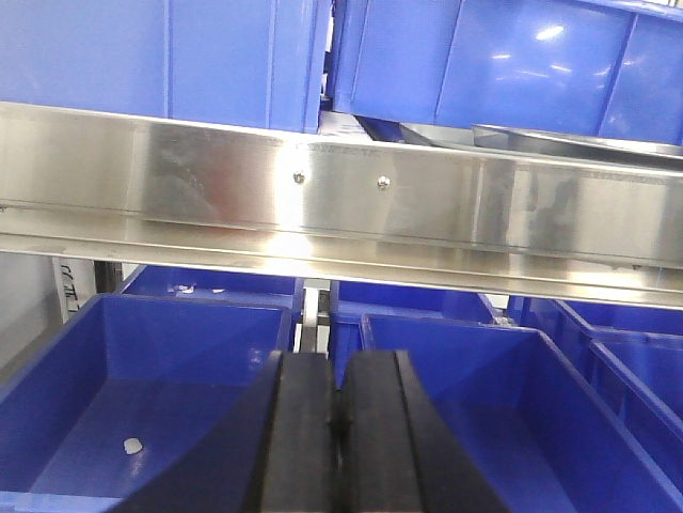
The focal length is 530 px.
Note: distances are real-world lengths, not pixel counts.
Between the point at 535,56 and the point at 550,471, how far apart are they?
64.4 centimetres

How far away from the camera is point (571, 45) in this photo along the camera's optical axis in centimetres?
59.4

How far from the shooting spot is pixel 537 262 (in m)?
0.38

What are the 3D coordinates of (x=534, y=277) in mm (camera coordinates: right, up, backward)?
(151, -33, -389)

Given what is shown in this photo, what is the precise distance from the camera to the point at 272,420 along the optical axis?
0.09m

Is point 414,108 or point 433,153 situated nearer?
point 433,153

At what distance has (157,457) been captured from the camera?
31.87 inches

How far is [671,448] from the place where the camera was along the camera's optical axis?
0.76 metres

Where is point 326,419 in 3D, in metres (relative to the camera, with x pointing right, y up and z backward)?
(0.000, -0.032, -0.091)

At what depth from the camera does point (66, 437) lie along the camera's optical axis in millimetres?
817

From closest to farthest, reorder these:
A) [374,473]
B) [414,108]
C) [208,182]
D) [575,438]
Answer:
[374,473] < [208,182] < [414,108] < [575,438]

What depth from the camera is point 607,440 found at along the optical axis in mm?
737

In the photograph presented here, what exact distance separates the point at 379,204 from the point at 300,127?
91 mm

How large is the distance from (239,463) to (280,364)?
0.108ft

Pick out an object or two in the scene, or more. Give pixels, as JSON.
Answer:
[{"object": "silver tray", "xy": [576, 141]}]

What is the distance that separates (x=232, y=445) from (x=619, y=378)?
3.115ft

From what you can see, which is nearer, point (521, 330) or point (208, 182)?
point (208, 182)

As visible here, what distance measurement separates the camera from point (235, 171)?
13.67 inches
